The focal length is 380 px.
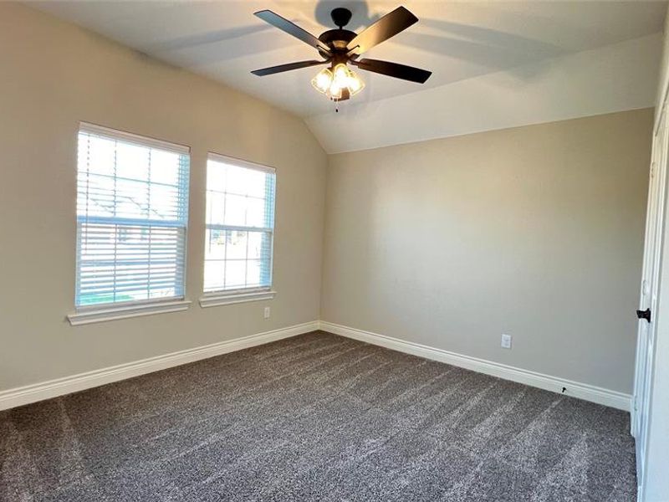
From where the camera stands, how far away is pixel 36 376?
2.70 m

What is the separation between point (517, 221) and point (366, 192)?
1746 mm

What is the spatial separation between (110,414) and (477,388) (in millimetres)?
2840

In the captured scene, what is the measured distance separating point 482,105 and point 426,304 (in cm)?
204

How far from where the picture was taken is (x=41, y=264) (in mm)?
2686

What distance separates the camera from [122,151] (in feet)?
10.0

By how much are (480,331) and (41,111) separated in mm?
4049

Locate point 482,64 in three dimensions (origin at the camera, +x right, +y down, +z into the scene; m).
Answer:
(1.16, -1.47, 2.99)

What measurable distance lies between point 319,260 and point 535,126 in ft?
9.28

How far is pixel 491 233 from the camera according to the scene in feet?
12.0

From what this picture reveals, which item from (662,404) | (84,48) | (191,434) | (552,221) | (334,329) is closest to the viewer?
(662,404)

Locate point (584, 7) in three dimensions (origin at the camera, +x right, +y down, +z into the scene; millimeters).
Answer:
(1461, -1417, 2217)

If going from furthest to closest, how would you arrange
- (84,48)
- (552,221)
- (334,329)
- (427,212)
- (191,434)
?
(334,329), (427,212), (552,221), (84,48), (191,434)

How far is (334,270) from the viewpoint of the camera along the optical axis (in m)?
4.89

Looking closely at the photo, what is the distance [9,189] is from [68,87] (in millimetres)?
843

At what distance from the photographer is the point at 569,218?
10.7 feet

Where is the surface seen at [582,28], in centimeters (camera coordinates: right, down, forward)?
(158, -142, 242)

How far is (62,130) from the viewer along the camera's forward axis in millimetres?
2728

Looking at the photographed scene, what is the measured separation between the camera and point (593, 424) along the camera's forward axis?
2.72 meters

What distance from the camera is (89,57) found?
2832 mm

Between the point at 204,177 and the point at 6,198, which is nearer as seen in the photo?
the point at 6,198

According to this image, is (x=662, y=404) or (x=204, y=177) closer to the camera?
(x=662, y=404)
